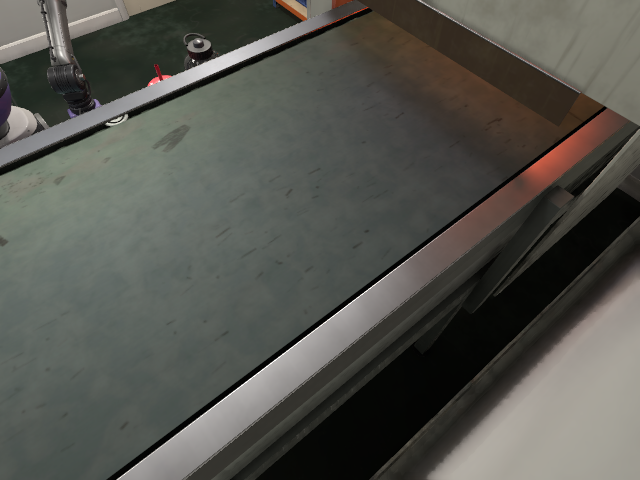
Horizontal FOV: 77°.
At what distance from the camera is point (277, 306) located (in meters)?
0.652

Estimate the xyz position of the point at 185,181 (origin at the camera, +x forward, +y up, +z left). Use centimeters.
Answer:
(79.2, 11.5, 26.5)

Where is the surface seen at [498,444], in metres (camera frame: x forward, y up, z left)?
(0.485, -0.247, -0.215)

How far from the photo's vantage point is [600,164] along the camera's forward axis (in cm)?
128.4

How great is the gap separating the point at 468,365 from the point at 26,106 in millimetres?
3013

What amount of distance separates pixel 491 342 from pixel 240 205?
145.6 centimetres

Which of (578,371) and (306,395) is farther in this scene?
(306,395)

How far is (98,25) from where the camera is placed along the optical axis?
304.4 cm

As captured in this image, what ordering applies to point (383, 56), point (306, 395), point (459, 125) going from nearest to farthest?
point (306, 395) < point (459, 125) < point (383, 56)

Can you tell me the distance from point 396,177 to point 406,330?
1.419 ft

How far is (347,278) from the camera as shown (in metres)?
0.680

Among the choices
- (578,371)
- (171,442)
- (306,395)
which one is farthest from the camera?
(306,395)

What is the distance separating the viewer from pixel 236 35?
9.969 feet

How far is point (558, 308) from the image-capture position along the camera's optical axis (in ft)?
4.832

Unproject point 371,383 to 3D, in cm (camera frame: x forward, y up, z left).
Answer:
(167.6, -59.9, -21.5)

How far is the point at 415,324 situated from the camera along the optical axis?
3.450 feet

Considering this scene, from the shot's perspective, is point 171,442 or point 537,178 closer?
point 171,442

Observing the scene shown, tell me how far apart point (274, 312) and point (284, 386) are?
118 millimetres

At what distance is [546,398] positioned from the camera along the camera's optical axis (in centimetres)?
48.9

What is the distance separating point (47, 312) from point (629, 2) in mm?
1016

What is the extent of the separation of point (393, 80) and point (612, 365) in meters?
0.776

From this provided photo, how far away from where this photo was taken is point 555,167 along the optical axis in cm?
81.4

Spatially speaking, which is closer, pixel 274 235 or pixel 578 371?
pixel 578 371
